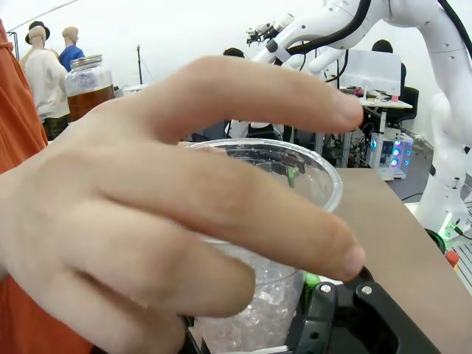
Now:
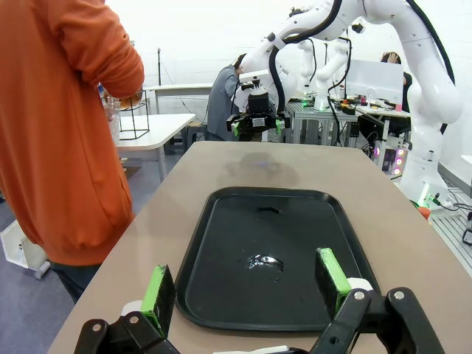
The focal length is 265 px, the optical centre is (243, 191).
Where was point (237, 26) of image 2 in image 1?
[220, 17]
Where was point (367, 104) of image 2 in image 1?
[363, 96]
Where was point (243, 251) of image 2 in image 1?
out of view
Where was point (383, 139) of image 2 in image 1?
[381, 131]
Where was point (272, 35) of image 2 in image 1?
[273, 43]
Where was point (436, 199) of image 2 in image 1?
[457, 226]
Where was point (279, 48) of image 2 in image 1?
[283, 60]
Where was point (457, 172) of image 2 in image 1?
hidden
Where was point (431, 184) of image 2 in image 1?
[454, 212]
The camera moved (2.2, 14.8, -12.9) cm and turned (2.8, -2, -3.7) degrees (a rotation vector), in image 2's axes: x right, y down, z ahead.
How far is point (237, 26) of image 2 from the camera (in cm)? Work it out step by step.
In image 1: (220, 17)
Lens distortion: too large to triangulate
Depth by eye ≈ 332.3 cm
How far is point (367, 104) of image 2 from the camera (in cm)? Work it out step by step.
In image 1: (363, 96)
Lens distortion: too large to triangulate
Depth by eye ≈ 233.8 cm
